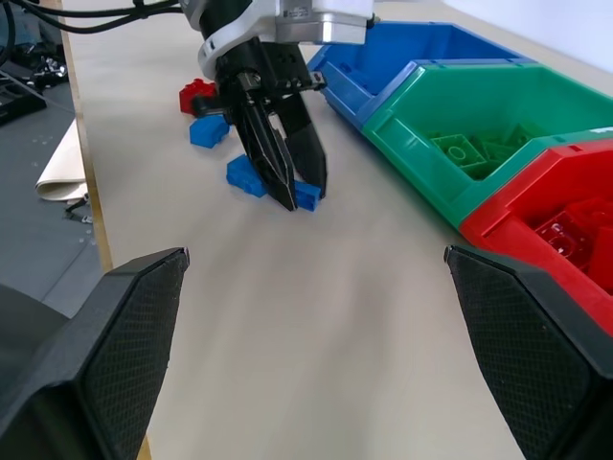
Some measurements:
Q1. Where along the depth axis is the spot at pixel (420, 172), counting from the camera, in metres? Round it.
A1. Maybe 0.26 m.

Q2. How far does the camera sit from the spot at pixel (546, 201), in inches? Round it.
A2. 9 in, roughly.

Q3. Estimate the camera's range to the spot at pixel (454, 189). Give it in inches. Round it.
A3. Approximately 10 in.

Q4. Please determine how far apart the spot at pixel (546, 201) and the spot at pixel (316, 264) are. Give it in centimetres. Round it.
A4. Roughly 14 cm.

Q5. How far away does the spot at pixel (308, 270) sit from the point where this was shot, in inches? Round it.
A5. 9 in from the camera.

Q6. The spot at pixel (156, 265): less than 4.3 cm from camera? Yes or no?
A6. No.

